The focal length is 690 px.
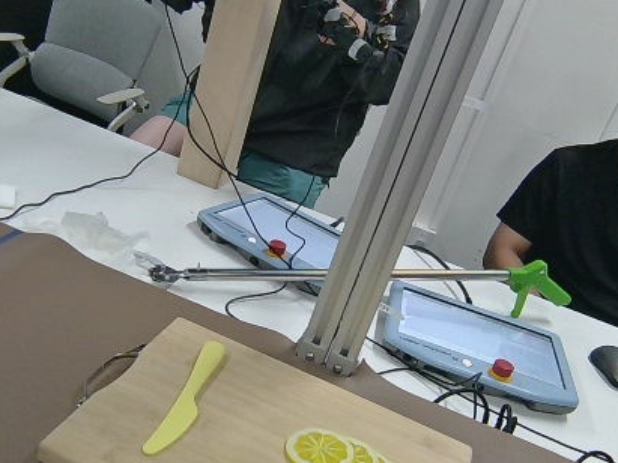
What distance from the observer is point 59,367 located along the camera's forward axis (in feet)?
2.058

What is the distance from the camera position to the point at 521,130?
98.44 inches

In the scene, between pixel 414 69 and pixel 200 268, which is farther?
pixel 200 268

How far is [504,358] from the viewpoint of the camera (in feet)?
3.485

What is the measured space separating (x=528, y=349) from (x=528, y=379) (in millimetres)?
96

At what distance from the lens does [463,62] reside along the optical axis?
62.0 centimetres

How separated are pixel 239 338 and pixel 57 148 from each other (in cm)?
79.7

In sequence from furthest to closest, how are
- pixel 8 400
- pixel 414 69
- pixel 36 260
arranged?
1. pixel 36 260
2. pixel 414 69
3. pixel 8 400

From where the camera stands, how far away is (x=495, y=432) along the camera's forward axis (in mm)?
740

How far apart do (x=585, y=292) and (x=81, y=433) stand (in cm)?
141.5

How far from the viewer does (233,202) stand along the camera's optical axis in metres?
1.307

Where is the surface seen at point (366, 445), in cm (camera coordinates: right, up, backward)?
(5.1, -19.2, -61.3)

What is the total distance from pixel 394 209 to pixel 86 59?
6.844 feet

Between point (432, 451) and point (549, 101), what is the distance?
6.690 ft

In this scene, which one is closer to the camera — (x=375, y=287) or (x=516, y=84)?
(x=375, y=287)

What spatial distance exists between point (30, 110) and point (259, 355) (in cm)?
104.5

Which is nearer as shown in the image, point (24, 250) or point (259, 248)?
point (24, 250)

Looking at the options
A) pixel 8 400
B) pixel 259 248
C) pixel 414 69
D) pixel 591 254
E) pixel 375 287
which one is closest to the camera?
pixel 8 400

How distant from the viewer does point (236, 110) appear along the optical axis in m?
1.359

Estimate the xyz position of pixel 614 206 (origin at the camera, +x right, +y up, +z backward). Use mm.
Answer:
(704, 56, -1627)

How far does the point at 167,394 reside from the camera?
60.9 cm

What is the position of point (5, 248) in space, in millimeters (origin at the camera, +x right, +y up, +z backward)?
(-344, -20, -780)

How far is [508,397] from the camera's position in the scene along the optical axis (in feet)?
3.342
